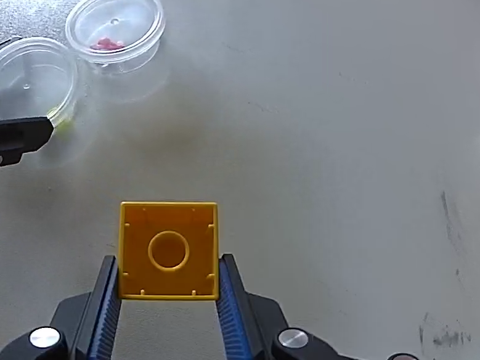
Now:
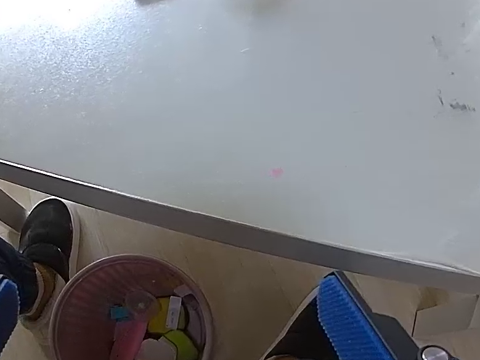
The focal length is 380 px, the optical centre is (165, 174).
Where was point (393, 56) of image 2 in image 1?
[366, 253]
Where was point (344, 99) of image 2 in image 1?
hidden
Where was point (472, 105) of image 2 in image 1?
[470, 329]
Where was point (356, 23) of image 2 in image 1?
[317, 181]
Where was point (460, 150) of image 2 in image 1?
out of view
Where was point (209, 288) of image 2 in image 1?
out of view
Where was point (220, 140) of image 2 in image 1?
out of view
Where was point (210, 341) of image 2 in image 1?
out of view
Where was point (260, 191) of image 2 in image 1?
out of view
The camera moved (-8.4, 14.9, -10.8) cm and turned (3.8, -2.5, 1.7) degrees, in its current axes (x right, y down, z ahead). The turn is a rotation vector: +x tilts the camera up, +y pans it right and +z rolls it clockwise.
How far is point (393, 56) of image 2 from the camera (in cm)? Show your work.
Same point in image 1: (366, 253)
Lens distortion: too large to triangulate
Estimated depth: about 27.1 cm
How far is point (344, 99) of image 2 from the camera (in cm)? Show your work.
Same point in image 1: hidden, so can't triangulate
Estimated depth: about 26.0 cm
